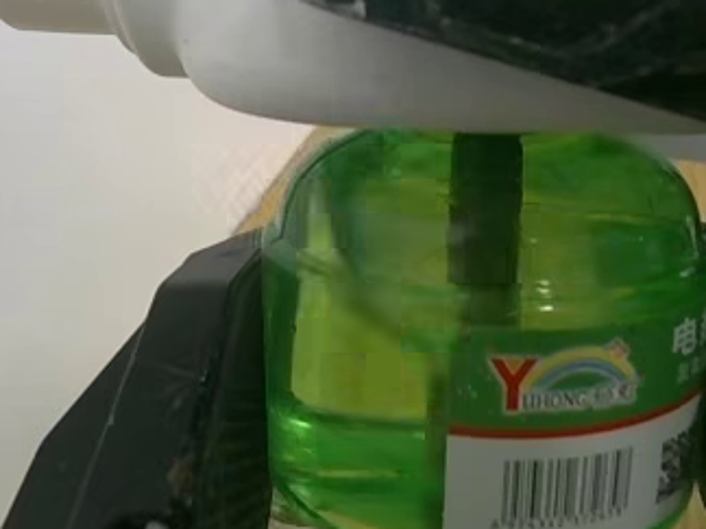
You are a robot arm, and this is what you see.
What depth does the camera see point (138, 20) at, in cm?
Around 6.2 cm.
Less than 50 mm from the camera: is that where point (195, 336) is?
No.
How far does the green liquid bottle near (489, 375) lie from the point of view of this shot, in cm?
About 6.8 cm from the camera.
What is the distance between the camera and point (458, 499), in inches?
I'd say 2.8 in.
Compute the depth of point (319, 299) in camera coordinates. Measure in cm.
Roughly 7.3 cm from the viewpoint.
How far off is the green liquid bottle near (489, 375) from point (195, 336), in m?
Around 0.024 m, point to point.
